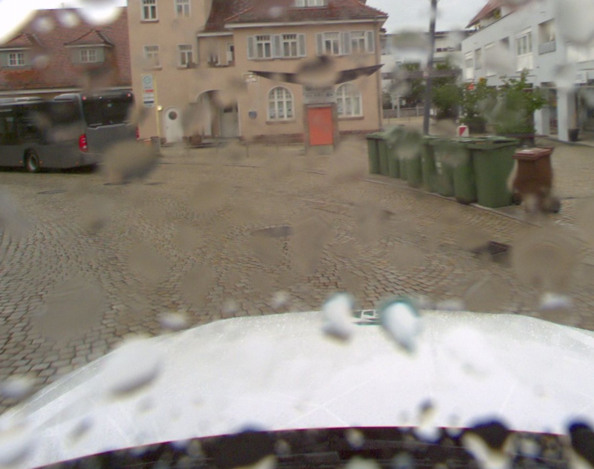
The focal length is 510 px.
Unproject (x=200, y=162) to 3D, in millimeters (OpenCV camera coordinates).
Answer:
(-3720, -2818, 20590)

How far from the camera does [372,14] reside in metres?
27.5

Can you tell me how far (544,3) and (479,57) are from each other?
17.2m

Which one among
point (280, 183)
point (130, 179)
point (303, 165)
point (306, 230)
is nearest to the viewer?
point (306, 230)

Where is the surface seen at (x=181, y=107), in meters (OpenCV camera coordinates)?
(-7.37, -8.07, 33.10)

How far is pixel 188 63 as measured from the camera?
107 feet

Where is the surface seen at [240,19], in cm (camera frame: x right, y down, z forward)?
(-331, -1215, 2848)

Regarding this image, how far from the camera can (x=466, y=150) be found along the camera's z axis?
8170 mm

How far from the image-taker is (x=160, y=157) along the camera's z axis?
24426mm

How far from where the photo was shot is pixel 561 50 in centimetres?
2202

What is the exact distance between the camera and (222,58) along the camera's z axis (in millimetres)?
32092

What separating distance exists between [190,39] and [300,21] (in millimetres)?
8042

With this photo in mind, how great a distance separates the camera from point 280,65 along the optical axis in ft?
95.3

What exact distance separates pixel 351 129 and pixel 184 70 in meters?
11.6

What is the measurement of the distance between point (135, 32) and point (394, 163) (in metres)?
25.9

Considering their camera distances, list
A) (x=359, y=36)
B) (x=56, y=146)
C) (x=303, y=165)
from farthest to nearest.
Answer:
(x=359, y=36)
(x=56, y=146)
(x=303, y=165)

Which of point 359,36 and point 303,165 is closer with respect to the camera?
point 303,165

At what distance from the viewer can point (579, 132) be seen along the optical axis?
25972 mm

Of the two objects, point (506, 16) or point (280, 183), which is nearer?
point (280, 183)

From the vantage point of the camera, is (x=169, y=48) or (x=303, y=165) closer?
(x=303, y=165)

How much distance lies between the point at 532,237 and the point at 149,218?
6.69 m

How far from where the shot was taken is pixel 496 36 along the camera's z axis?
33.1 metres

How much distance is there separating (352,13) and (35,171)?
17.7 meters
